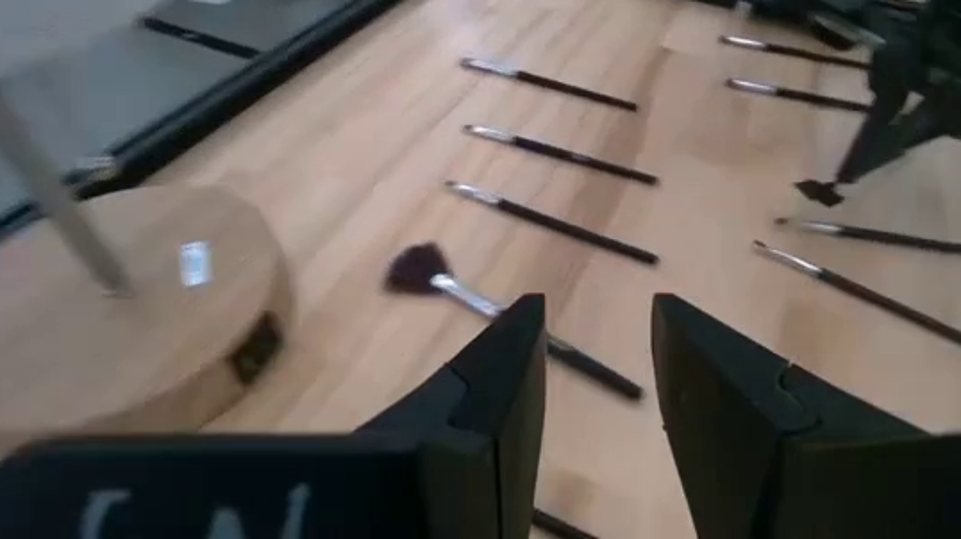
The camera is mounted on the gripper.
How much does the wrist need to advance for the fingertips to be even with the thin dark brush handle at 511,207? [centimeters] Roughly 24.0 cm.
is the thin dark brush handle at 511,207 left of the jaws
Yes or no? Yes.
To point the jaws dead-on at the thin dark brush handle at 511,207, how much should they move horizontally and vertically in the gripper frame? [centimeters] Left 3.4 cm, down 5.7 cm.
